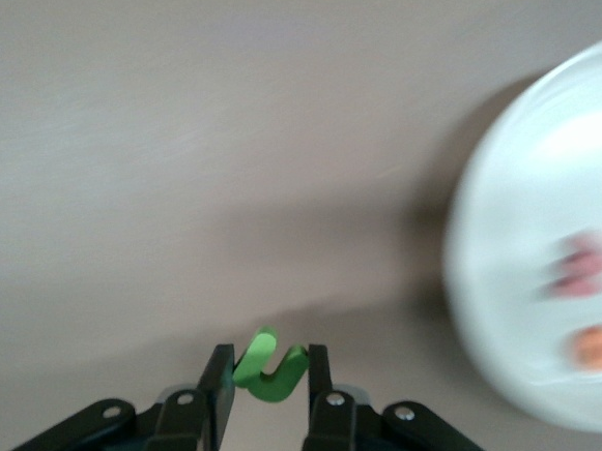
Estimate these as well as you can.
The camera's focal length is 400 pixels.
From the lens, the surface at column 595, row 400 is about 224 mm away.
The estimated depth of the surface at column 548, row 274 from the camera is 219 mm.
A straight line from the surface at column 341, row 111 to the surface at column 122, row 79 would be 110 mm long.
